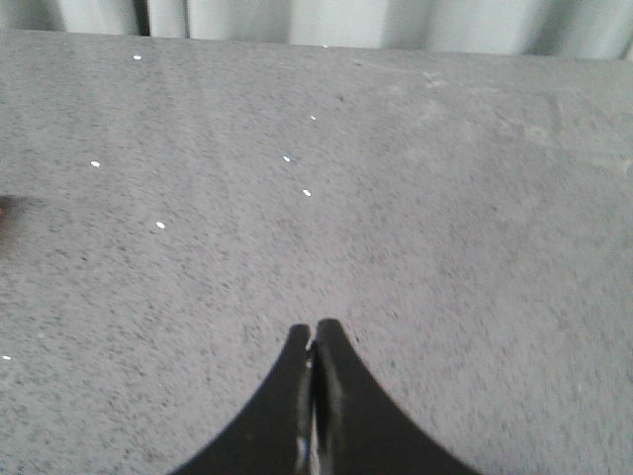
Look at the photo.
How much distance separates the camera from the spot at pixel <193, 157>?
44.0 cm
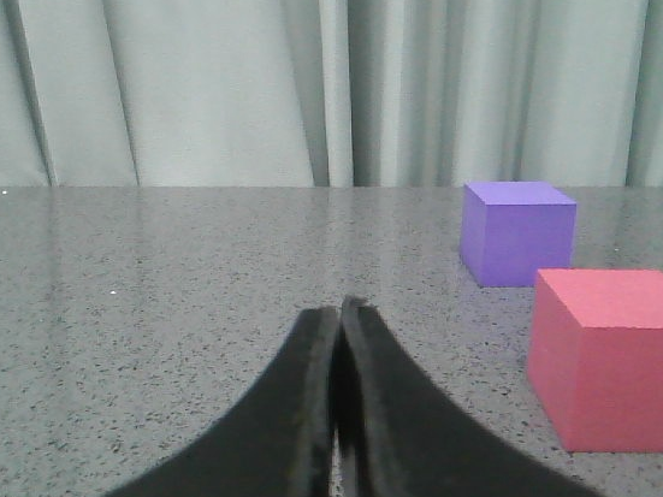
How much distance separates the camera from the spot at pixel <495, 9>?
60.8 cm
